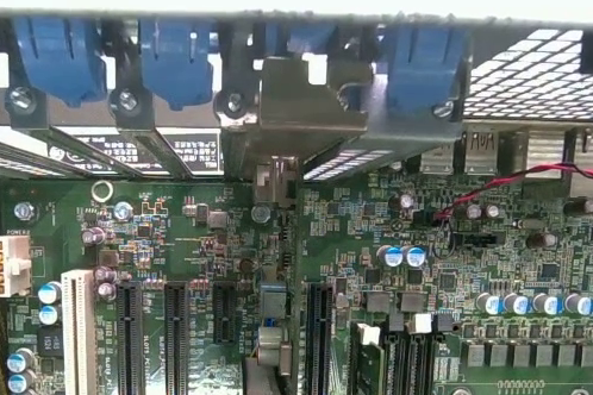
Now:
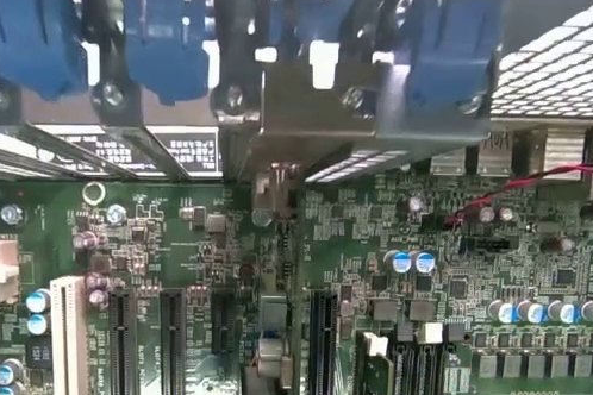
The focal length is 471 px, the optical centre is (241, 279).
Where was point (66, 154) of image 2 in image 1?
[79, 153]
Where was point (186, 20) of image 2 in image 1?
[193, 35]
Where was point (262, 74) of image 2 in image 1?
[259, 81]
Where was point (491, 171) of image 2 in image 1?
[477, 170]
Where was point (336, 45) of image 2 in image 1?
[324, 56]
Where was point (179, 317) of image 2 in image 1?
[182, 308]
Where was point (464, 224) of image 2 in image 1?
[453, 220]
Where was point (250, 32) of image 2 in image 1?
[249, 44]
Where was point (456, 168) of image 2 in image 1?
[445, 167]
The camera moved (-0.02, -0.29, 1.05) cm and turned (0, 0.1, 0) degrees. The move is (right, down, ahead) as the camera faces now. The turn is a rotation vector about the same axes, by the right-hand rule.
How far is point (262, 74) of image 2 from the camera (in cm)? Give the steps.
Match in image 1: (259, 81)
Lens distortion: small
Corrected for the turn = (259, 81) rotated by (0, -0.1, 0) degrees = (258, 81)
Shift in y = 81 − 74 = 7 px, too small to triangulate
Estimated depth ≈ 7.9 cm
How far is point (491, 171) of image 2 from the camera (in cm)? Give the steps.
Match in image 1: (477, 170)
Lens distortion: small
Corrected for the turn = (477, 170) rotated by (0, -0.1, 0) degrees = (476, 170)
Shift in x = 476 − 491 = -15 px
Pixels from centre = 476 − 241 = 235 px
Depth = (focal length × move right − pixels from centre × move ahead) / shift = (471 × (-0.02) − 235 × 1.05) / (-15) = (-9.42 − 246.75) / (-15) = -256.17 / (-15) = 17.1 cm
